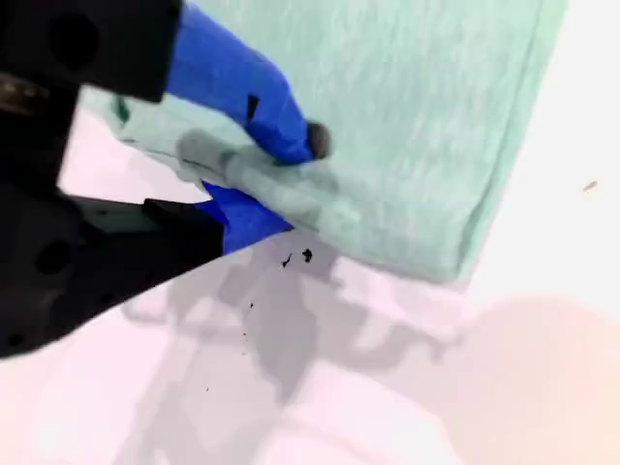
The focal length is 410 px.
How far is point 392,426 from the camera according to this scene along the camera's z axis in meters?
0.121

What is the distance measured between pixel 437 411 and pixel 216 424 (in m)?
0.076

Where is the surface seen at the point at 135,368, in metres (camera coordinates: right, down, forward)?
(-0.076, 0.062, 0.165)

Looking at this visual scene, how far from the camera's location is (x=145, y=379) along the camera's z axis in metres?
0.162

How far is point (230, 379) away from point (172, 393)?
26mm

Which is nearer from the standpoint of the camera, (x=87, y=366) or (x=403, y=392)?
(x=403, y=392)

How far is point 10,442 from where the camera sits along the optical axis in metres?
0.191

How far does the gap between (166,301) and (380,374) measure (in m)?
0.089

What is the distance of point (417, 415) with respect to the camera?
0.392ft

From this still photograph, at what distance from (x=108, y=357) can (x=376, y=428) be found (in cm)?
11.4

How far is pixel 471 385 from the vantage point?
116 millimetres

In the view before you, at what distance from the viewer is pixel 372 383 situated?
0.413 ft

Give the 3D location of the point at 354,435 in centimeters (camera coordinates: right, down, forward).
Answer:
(0.7, 6.9, 12.5)

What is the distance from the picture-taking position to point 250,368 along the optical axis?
0.471 feet

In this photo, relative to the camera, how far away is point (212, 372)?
14.9 cm

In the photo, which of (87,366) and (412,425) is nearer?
(412,425)
